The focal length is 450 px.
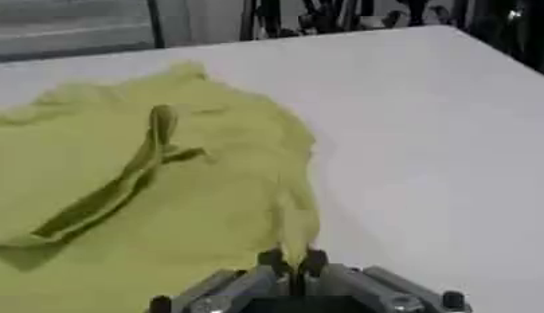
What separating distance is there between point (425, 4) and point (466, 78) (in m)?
0.916

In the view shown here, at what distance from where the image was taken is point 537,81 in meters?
0.428

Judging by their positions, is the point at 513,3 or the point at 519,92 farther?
the point at 513,3

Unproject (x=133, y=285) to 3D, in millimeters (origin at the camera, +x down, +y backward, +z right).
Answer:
(65, -223, -69)

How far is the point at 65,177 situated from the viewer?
323mm

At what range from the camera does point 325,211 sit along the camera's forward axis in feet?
0.894

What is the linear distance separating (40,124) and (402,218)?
0.333 meters

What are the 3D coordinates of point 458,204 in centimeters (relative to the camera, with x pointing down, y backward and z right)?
(3.0, -26.8, 11.4)

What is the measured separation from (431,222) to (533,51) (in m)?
1.143

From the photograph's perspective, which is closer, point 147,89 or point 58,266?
point 58,266

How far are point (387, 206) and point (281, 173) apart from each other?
0.073 metres

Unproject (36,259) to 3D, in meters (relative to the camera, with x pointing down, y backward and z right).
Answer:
(0.058, -0.251, -0.132)

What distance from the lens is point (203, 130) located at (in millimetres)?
370

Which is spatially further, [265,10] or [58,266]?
[265,10]

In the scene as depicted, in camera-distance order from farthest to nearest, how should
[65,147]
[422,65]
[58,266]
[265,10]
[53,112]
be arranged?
[265,10]
[422,65]
[53,112]
[65,147]
[58,266]

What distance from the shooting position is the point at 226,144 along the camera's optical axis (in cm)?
34.4

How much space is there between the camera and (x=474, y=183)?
286mm

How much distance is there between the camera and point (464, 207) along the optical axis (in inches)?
10.44

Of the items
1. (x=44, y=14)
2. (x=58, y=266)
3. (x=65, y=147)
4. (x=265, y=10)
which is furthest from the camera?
(x=44, y=14)

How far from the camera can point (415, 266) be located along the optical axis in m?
0.225

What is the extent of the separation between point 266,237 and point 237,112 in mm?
172

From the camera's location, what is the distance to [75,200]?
28.3cm

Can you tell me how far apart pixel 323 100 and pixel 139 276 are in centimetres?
25.1
